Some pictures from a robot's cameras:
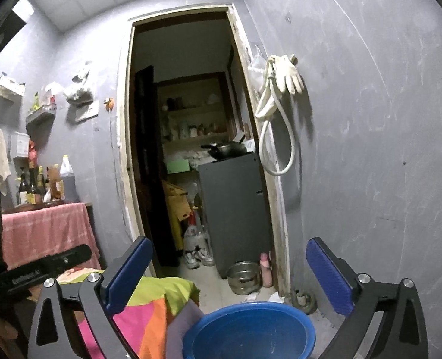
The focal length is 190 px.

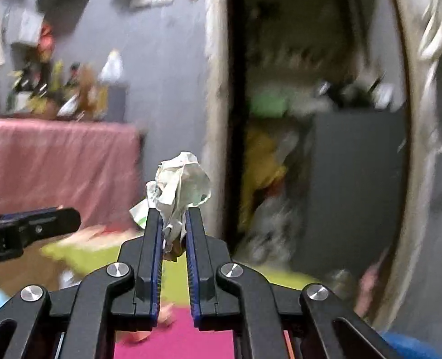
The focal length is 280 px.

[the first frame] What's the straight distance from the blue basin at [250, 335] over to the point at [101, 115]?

114.3 centimeters

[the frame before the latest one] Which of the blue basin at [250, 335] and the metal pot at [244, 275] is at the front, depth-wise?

the blue basin

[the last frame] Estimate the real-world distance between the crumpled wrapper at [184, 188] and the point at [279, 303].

8.8 centimeters

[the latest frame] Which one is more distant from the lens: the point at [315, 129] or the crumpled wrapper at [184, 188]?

the point at [315, 129]

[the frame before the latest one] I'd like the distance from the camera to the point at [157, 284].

35.6 centimeters

